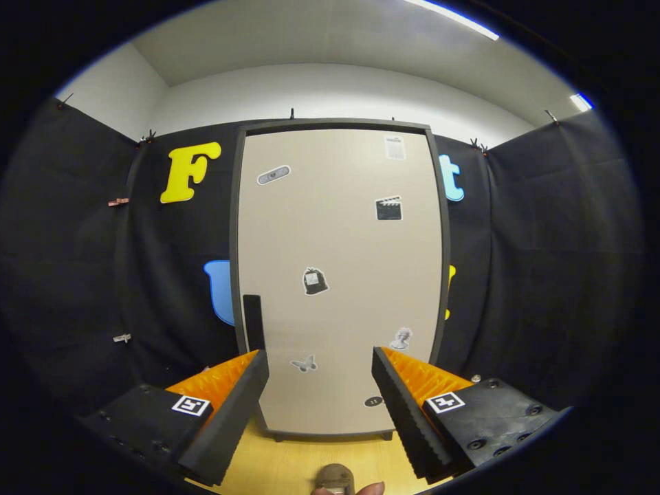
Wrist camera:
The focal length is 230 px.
what depth is the spot at [339, 275] at
Use a full sentence.
The depth of the spot at [339, 275] is 0.357 m.

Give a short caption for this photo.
Gripper facing a sticker-covered panel

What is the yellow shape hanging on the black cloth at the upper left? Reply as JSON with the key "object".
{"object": "letter F"}

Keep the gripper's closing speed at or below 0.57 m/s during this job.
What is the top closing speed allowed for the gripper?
The gripper may close at up to 0.57 m/s.

Looking at this photo, is the spot at [174, 337] farther from the camera than the spot at [396, 342]?
Yes.

Can you measure the spot at [339, 275] to the spot at [396, 342]? Use a full sentence.
In the real scene, the spot at [339, 275] and the spot at [396, 342] are separated by 0.174 m, point to point.

The spot at [454, 306] nearer to the lens than the spot at [213, 309]?
No.

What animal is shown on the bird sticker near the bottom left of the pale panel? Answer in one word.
Butterfly

